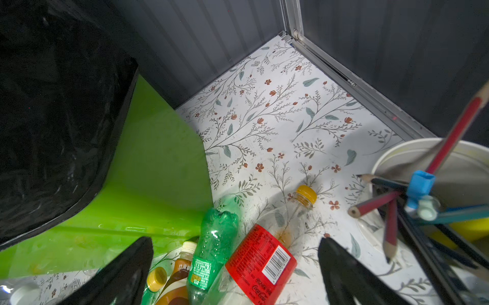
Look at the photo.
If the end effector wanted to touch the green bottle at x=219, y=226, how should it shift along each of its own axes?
22 mm left / 130 mm down / 124 mm forward
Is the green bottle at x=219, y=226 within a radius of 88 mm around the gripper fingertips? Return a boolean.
False
